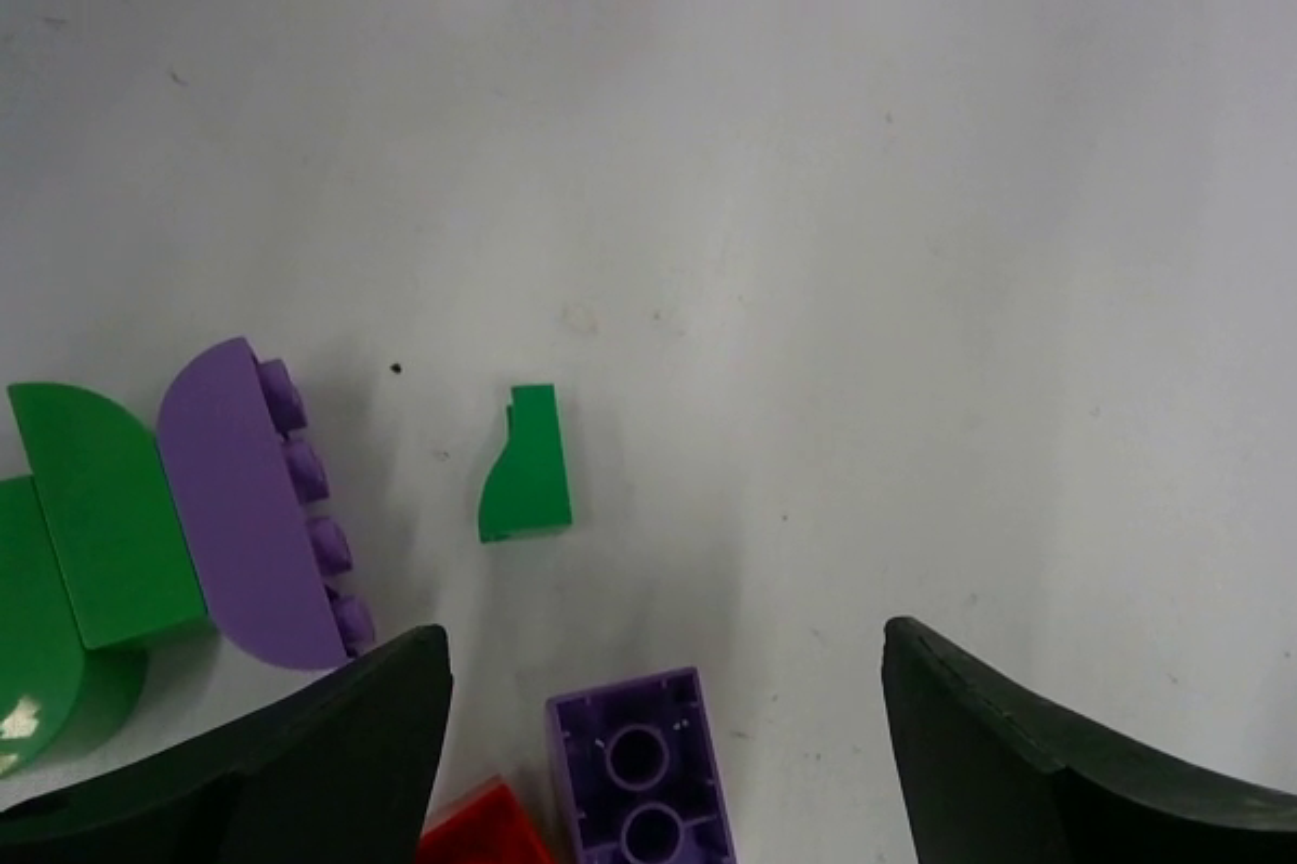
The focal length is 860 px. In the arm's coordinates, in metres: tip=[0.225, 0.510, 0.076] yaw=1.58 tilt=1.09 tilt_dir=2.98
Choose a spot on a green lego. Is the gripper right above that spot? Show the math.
Green lego: at (527, 486)
Where the gripper would land: (605, 649)
Error right in the picture ≈ -0.021 m
Error up in the picture ≈ 0.033 m
Picture right, in the arm's axes = (cos(yaw), sin(yaw)) = (cos(1.58), sin(1.58)) = (-0.009, 1.000)
Picture up, in the arm's axes = (-sin(yaw), cos(yaw)) = (-1.000, -0.009)
Move = error right × picture right + error up × picture up = -0.021 × (-0.009, 1.000) + 0.033 × (-1.000, -0.009) = (-0.033, -0.021) m
Target = tip + move = (0.225, 0.510) + (-0.033, -0.021) = (0.192, 0.489) m
Length of the move = √((-0.033)² + (-0.021)²) = 0.039 m
Lined up (within 0.02 m)? 0.039 ≥ 0.02, so no
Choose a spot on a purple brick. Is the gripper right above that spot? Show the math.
Purple brick: at (633, 741)
Where the gripper would land: (605, 649)
Error right in the picture ≈ 0.002 m
Error up in the picture ≈ -0.020 m
Picture right, in the arm's axes = (cos(yaw), sin(yaw)) = (cos(1.58), sin(1.58)) = (-0.009, 1.000)
Picture up, in the arm's axes = (-sin(yaw), cos(yaw)) = (-1.000, -0.009)
Move = error right × picture right + error up × picture up = 0.002 × (-0.009, 1.000) + (-0.020) × (-1.000, -0.009) = (0.020, 0.002) m
Target = tip + move = (0.225, 0.510) + (0.020, 0.002) = (0.245, 0.512) m
Length of the move = √(0.020² + 0.002²) = 0.02010 m
Lined up (within 0.02 m)? 0.02010 ≥ 0.02, so no
